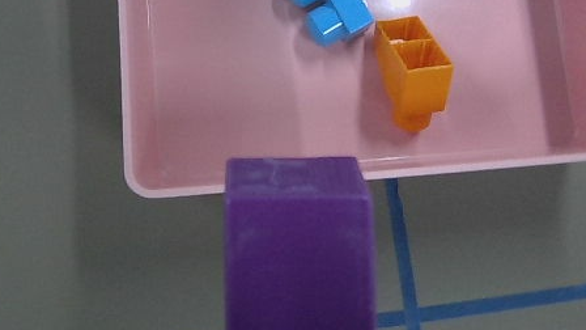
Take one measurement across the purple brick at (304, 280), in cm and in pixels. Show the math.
Actual size ≈ 3.2 cm
Endpoints: (225, 280), (374, 280)
Size in the image = 374 − 225 = 149 px
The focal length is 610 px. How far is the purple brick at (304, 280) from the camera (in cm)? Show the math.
Depth = focal length × actual size ÷ size in the image = 610 × 3.2 ÷ 149 = 13.1 cm
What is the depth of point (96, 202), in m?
0.409
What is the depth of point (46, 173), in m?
0.409
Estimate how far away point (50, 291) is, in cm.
39.8
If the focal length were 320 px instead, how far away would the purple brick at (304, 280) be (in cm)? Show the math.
Depth = focal length × actual size ÷ size in the image = 320 × 3.2 ÷ 149 = 6.9 cm
